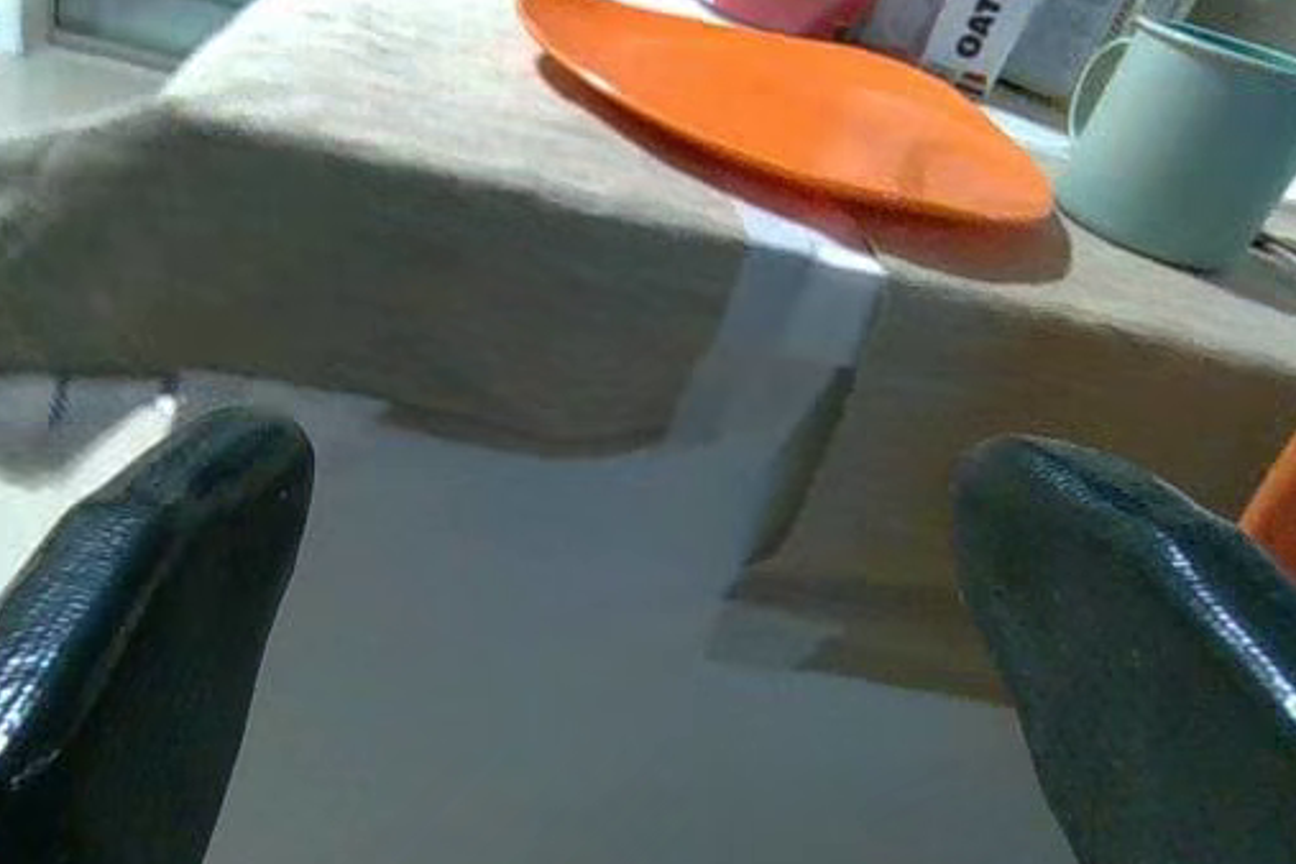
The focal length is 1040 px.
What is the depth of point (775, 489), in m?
0.398
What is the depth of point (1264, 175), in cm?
40.4
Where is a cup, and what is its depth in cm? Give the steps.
Pixel: (1195, 123)
Endpoints: (1160, 256), (1232, 40)
Span in pixels = √((1232 - 1160)² + (256 - 40)²) = 228 px
Physical span ≈ 8.5 cm
Depth = focal length · physical span / span in pixels = 1040 · 8.5 / 228 = 38.8 cm
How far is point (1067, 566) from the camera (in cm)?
8.2
